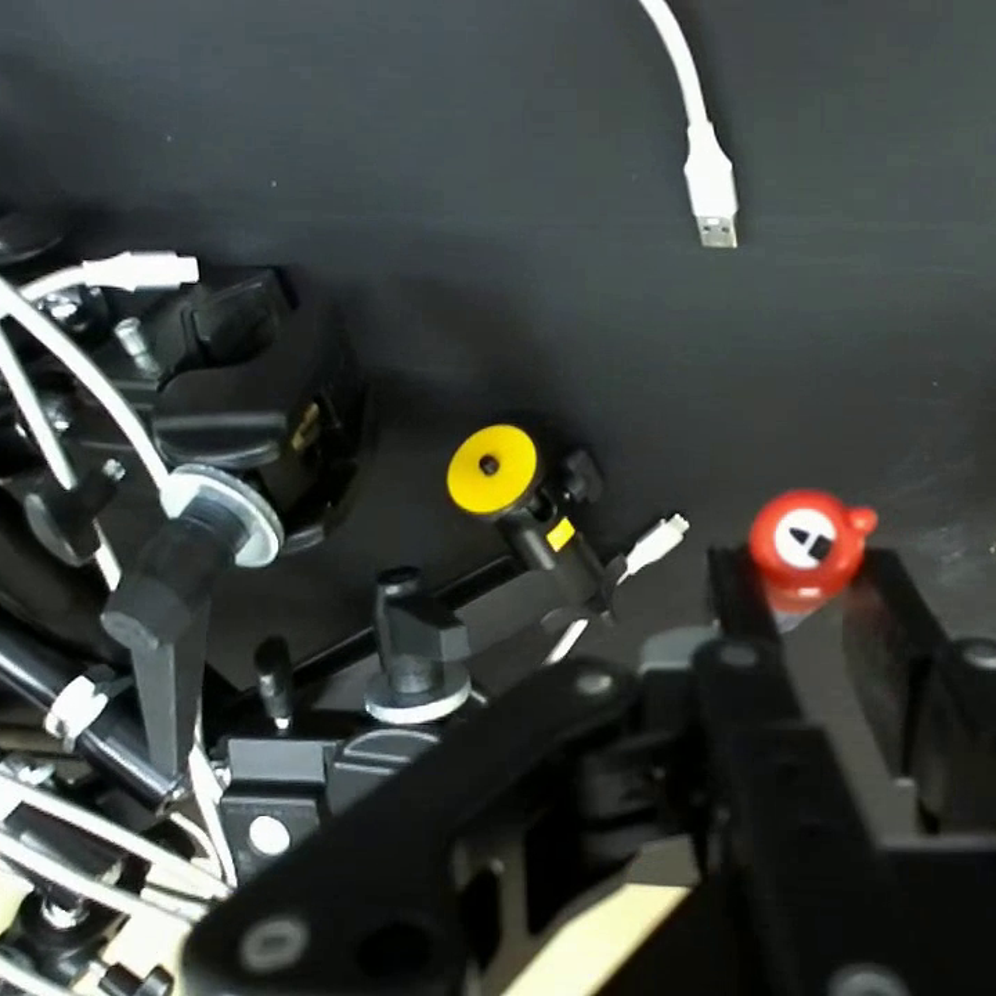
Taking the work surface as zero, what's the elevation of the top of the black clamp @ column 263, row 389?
99 millimetres
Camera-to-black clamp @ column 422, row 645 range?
323 millimetres
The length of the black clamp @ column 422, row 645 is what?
48 millimetres
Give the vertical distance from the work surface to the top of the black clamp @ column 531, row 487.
49 millimetres
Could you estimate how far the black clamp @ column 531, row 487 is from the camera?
346 millimetres
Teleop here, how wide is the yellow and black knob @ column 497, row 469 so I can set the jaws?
35 millimetres
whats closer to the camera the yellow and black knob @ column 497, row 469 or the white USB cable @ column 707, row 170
the white USB cable
